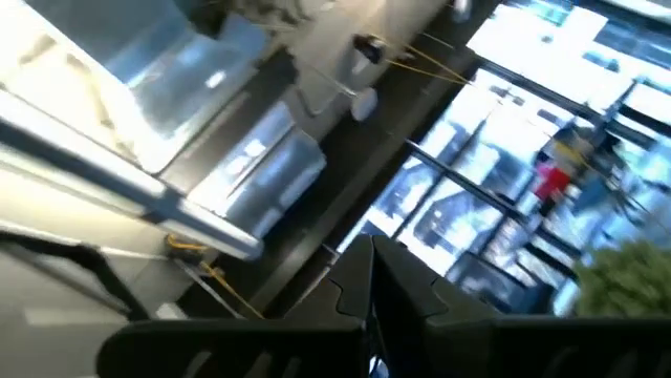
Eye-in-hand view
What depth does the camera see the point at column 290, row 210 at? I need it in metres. 2.942m
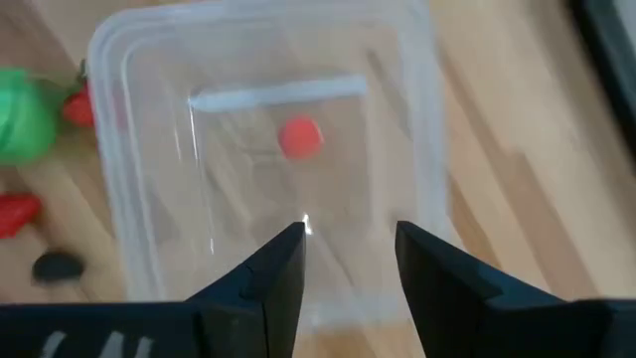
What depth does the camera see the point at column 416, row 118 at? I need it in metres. 0.228m
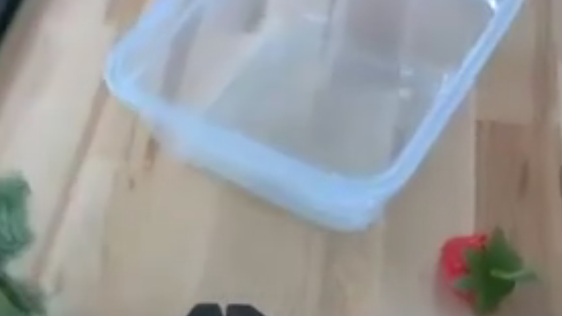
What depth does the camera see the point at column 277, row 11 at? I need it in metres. 0.466m
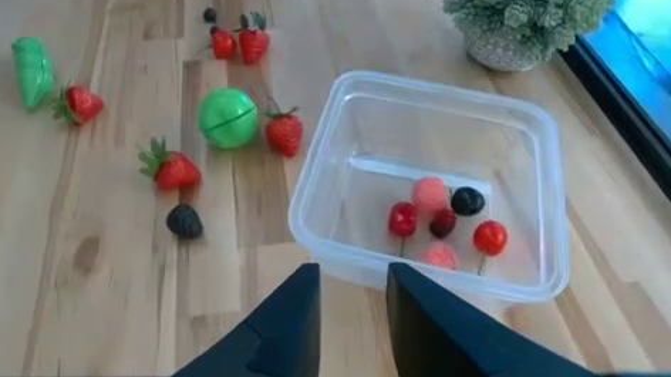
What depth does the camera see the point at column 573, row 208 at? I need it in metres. 0.387m
